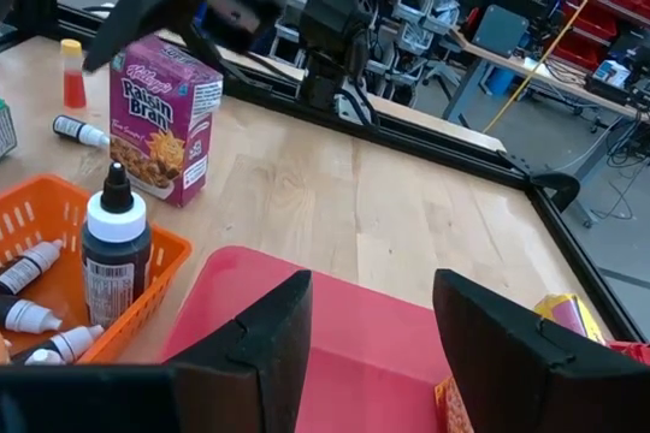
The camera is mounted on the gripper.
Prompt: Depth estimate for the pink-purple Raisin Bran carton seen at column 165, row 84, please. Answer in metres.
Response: 0.28

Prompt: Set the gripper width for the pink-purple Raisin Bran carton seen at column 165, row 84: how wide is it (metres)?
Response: 0.08

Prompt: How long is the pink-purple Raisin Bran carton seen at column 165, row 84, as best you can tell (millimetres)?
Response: 123

